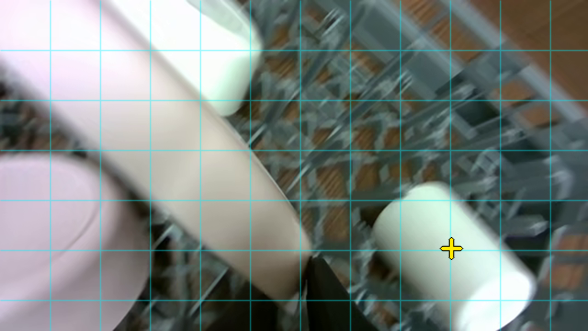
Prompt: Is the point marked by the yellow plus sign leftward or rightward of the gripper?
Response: Right

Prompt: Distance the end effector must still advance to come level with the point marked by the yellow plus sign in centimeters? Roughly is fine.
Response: 8 cm

